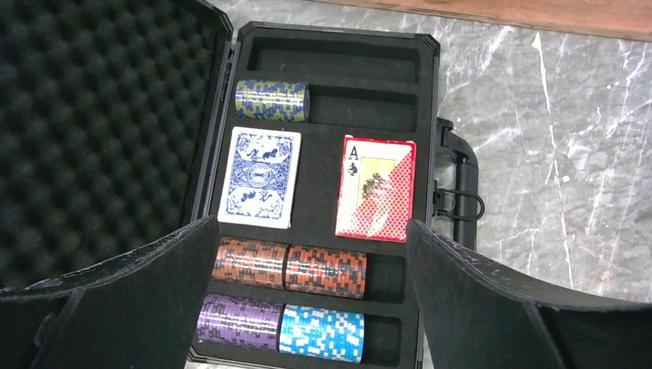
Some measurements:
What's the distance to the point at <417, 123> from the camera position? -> 315 mm or so.
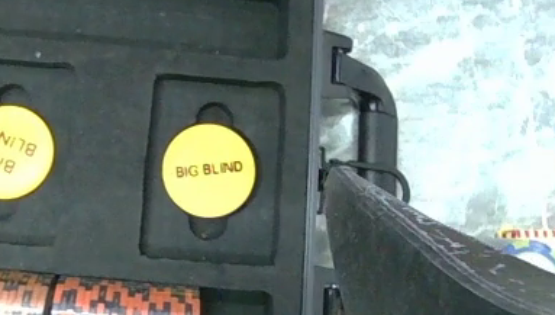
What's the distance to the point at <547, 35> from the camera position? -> 418 mm or so.
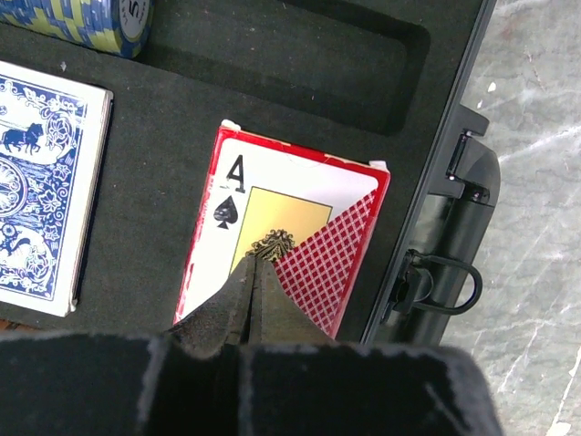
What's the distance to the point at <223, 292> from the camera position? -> 104 mm or so.
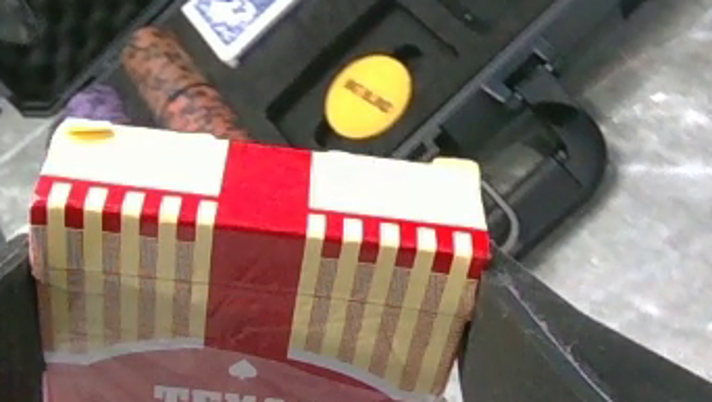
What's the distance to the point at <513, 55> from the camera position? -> 418 mm or so.
